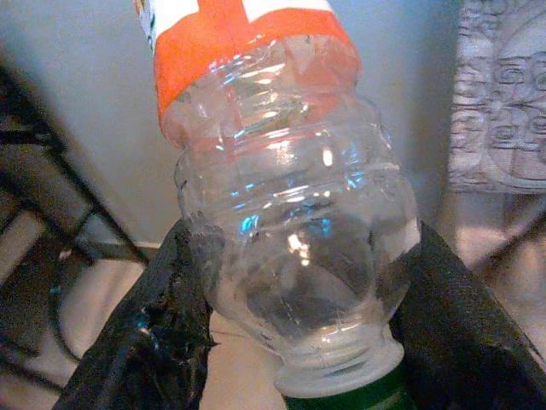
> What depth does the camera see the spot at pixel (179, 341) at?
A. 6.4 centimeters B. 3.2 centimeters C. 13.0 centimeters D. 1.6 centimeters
A
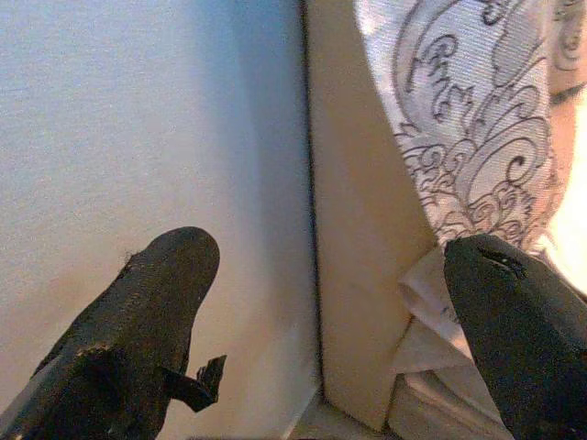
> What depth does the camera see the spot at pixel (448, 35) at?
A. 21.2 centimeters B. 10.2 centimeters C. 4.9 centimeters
A
